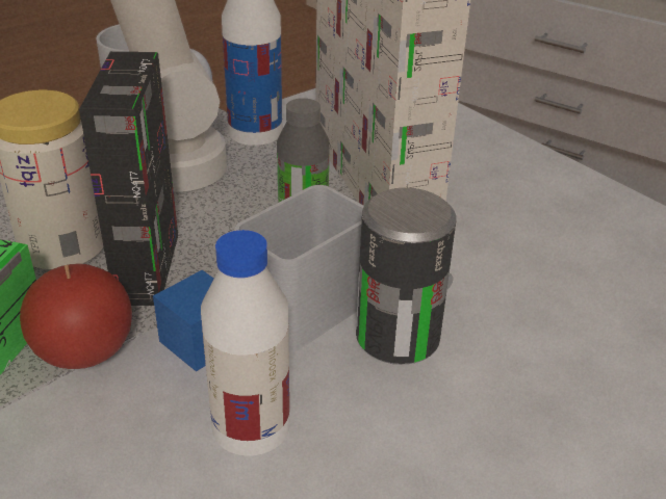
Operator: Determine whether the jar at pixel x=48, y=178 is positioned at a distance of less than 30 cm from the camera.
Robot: no
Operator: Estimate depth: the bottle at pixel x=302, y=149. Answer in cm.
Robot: approx. 71 cm
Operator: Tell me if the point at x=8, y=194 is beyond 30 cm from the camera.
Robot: yes
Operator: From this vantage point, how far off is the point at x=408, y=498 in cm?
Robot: approx. 53 cm
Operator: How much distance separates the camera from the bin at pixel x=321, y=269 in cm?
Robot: approx. 61 cm
